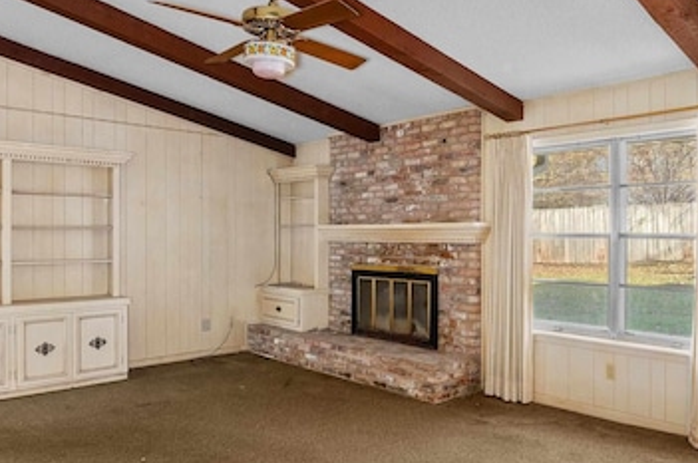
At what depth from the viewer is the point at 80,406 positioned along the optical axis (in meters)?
5.13

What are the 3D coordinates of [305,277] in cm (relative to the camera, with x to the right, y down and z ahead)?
(-54, 57, 751)

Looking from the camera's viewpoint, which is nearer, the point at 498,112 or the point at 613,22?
the point at 613,22

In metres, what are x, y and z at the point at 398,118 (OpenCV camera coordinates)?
(0.52, -1.17, 6.16)

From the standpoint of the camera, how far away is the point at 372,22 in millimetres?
3893

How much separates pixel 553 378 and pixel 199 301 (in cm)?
405

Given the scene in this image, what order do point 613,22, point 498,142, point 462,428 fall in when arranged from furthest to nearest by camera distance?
point 498,142 → point 462,428 → point 613,22

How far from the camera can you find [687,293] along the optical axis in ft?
14.4

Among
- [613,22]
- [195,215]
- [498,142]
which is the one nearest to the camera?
[613,22]

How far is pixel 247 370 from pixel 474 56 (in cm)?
394

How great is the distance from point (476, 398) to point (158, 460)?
269 cm

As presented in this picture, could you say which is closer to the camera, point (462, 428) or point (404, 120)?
point (462, 428)

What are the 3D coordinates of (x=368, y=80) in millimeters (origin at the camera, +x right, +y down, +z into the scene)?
(180, -1318, 5189)

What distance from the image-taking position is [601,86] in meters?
4.65

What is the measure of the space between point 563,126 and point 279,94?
262 cm

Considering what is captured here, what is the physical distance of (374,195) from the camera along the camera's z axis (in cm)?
653

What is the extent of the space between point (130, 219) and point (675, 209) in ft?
17.2

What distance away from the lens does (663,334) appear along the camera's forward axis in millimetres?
4545

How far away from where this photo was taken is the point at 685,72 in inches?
164

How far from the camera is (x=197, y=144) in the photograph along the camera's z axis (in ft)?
23.0

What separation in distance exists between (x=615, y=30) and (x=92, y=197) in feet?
16.8

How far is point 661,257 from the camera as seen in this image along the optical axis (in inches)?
179

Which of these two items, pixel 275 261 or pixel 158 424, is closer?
pixel 158 424
